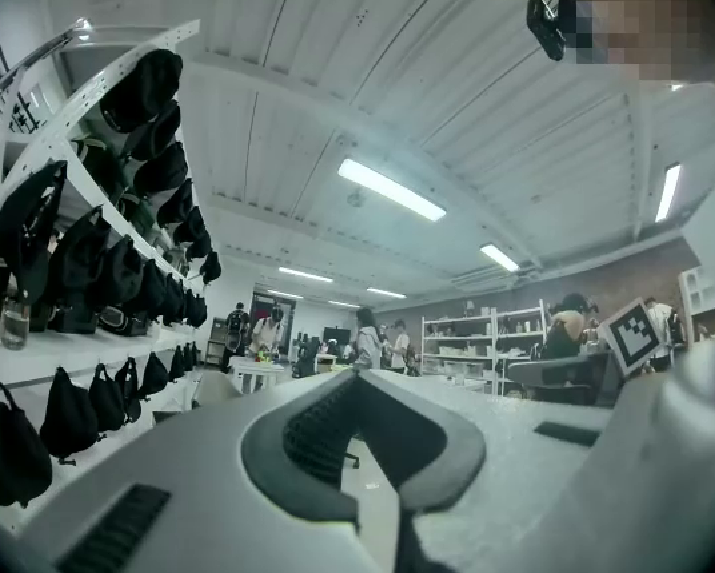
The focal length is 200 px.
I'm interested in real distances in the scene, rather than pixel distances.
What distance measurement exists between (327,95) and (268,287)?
4776mm

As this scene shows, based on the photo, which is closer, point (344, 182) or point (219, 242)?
point (344, 182)

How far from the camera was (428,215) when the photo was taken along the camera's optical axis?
6.451 feet

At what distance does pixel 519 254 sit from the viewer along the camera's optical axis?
3.203 metres

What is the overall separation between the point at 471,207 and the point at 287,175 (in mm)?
2113

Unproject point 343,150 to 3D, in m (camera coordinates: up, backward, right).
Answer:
(1.303, -1.684, -0.129)

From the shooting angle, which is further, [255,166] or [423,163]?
[255,166]

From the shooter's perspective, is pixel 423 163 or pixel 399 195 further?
pixel 399 195

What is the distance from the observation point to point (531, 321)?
3.100m

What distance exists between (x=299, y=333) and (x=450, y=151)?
5.447m

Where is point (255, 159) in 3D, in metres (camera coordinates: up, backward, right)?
(1.366, -1.795, -1.106)

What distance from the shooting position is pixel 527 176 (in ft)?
5.258

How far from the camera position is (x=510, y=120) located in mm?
1102

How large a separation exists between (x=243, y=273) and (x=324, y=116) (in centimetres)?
471.8

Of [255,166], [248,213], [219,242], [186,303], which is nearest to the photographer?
[186,303]

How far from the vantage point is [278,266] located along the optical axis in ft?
15.038

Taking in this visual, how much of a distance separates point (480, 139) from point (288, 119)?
1.697 meters

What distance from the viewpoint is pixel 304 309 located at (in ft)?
19.249

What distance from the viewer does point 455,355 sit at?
4.303 m

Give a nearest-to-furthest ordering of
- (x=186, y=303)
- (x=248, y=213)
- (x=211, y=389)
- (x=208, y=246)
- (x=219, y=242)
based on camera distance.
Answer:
(x=186, y=303), (x=208, y=246), (x=211, y=389), (x=248, y=213), (x=219, y=242)

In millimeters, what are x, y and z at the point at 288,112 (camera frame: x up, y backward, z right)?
(1453, -1296, -573)

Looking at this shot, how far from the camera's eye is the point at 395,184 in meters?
1.614

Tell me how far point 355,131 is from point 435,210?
3.558ft
